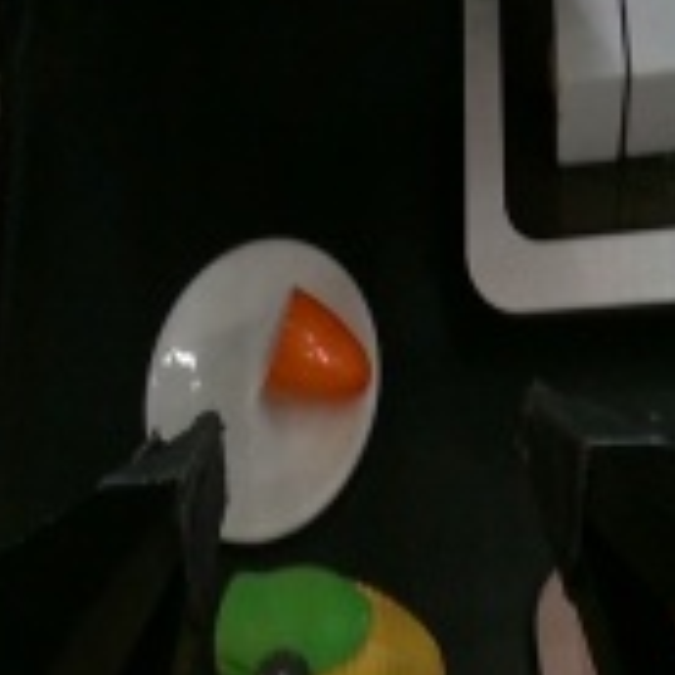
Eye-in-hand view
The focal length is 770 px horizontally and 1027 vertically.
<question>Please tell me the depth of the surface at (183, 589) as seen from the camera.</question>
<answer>About 12.0 cm from the camera.</answer>
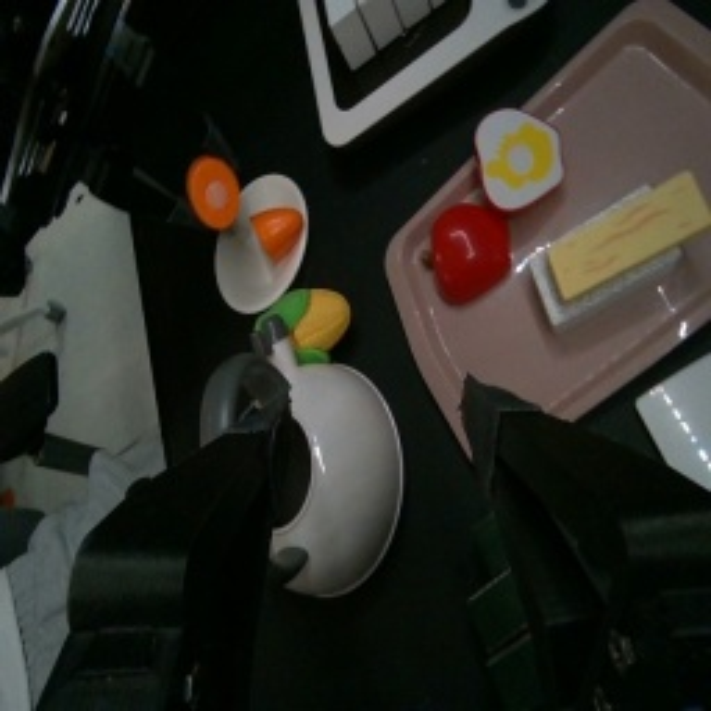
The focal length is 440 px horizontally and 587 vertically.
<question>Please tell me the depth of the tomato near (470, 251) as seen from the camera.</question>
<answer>About 28.2 cm from the camera.</answer>
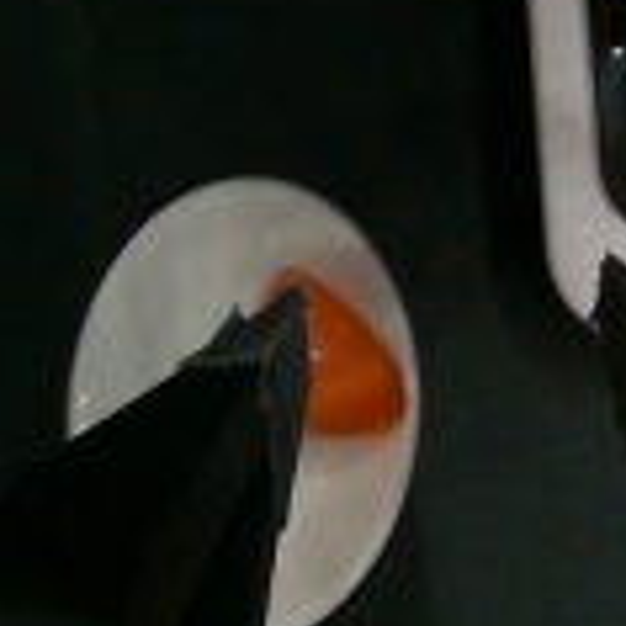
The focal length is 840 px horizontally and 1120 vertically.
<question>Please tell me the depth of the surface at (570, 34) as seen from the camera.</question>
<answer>About 21.6 cm from the camera.</answer>
